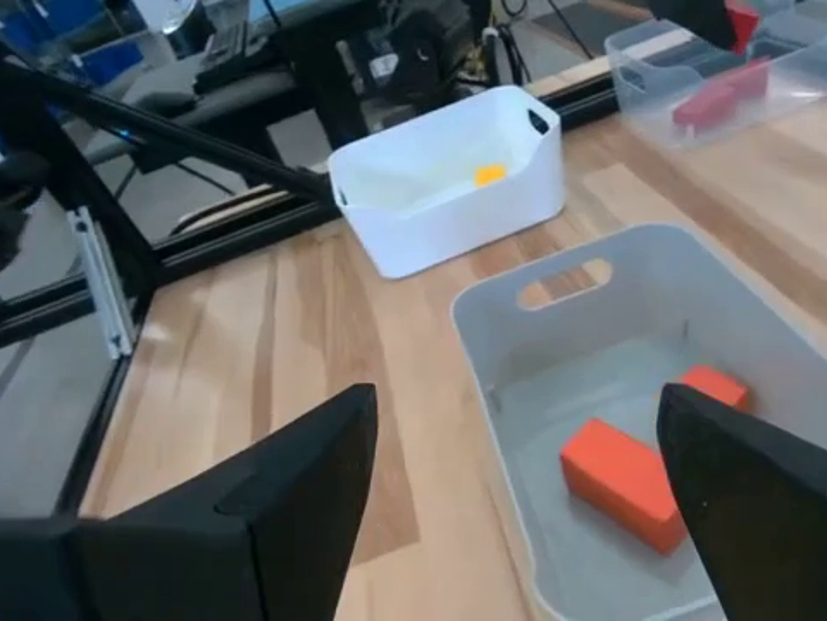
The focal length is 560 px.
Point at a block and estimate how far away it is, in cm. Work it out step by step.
Pixel: (615, 473)
Edges: (608, 515), (652, 451)
Apparent size = sqrt((652 - 608)**2 + (515 - 451)**2) = 78 px
True size ~ 3.8 cm
Depth = focal length * true size / apparent size = 560 * 3.8 / 78 = 27.3 cm
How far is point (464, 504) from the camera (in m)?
0.30
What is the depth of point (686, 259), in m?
0.31
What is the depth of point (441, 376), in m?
0.38
